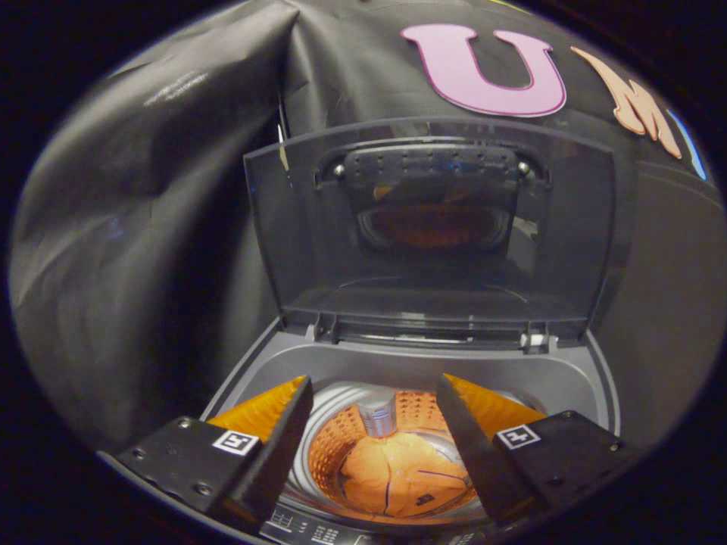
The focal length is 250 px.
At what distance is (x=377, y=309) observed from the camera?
0.891 ft

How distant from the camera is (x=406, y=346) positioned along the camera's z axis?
0.812 feet

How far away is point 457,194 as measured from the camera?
0.178 meters

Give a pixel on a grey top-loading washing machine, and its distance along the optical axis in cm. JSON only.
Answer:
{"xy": [417, 363], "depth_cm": 23.3}

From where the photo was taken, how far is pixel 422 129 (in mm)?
161

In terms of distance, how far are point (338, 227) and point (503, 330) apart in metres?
0.210

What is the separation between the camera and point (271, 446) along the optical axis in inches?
2.61

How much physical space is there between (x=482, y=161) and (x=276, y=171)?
0.616ft

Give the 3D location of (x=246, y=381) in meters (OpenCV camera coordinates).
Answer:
(-0.130, 0.134, 0.225)

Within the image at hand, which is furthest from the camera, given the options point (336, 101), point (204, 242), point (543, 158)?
point (336, 101)

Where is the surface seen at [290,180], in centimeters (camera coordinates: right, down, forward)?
(-7.2, -10.3, 21.9)

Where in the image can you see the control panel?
(312, 530)

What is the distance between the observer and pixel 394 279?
24.8cm

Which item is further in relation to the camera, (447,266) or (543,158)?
(447,266)

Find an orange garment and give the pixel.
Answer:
[402, 477]

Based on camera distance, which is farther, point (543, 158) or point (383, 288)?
point (383, 288)

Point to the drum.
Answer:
(334, 446)

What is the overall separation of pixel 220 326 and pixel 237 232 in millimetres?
177

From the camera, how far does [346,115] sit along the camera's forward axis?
36.4 centimetres

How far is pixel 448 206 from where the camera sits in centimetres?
18.8

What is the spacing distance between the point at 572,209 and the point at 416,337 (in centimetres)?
22.0
